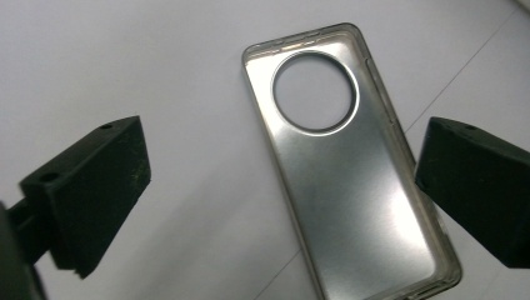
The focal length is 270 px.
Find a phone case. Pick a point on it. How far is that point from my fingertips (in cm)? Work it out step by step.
Where the fingertips would meet: at (277, 138), depth: about 10.8 cm
Phone case: at (350, 181), depth: about 16.2 cm
Ahead = object depth - fingertip depth = 16.2 - 10.8 = 5.4 cm
Right of the fingertips: about 4.6 cm
Down from the fingertips: about 2.4 cm
Distance = sqrt(ahead^2 + right^2 + down^2) = sqrt(5.4^2 + 4.6^2 + 2.4^2) = 7.5 cm
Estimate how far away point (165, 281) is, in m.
0.14
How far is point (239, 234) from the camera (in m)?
0.15
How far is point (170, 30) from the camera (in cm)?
17.3
